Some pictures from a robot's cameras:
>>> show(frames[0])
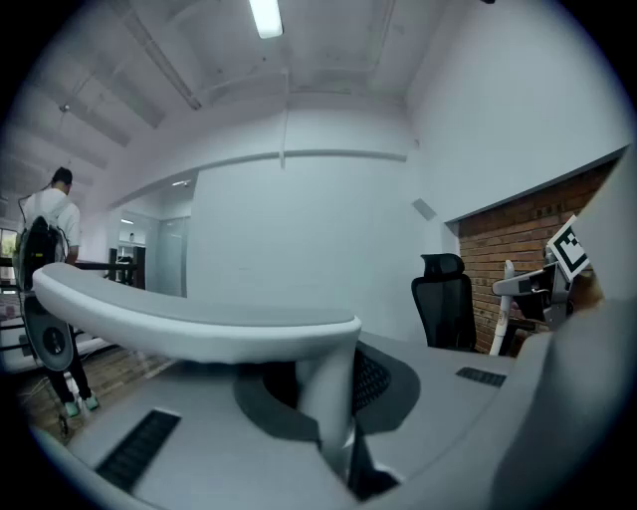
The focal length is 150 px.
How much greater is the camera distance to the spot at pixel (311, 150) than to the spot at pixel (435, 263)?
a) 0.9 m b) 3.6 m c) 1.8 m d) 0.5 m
d
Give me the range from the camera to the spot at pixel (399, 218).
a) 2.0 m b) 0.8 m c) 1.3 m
c
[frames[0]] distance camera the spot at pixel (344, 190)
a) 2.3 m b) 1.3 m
b
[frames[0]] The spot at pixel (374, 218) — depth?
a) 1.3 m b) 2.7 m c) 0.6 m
a
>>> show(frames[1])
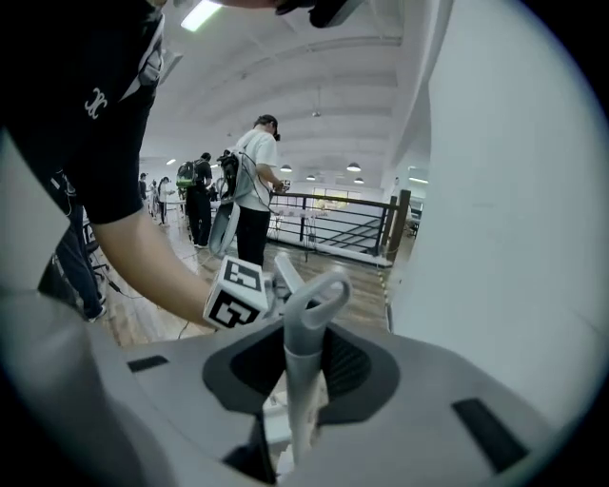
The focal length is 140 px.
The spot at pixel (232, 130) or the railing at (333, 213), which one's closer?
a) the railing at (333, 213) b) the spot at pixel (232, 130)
a
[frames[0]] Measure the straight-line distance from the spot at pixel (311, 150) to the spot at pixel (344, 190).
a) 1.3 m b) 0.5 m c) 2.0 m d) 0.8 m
b
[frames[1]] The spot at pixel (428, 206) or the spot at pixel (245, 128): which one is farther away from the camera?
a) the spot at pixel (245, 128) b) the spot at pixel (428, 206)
a
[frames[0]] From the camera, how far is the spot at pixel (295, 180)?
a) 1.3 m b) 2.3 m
a
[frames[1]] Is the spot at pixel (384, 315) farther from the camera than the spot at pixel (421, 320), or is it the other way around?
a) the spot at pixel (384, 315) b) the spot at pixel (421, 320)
a
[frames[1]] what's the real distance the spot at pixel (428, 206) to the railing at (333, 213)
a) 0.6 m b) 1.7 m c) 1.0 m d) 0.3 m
b
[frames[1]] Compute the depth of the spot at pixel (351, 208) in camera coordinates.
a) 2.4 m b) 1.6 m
a
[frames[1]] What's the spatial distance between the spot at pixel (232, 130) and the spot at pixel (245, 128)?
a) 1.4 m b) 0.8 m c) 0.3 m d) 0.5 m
d
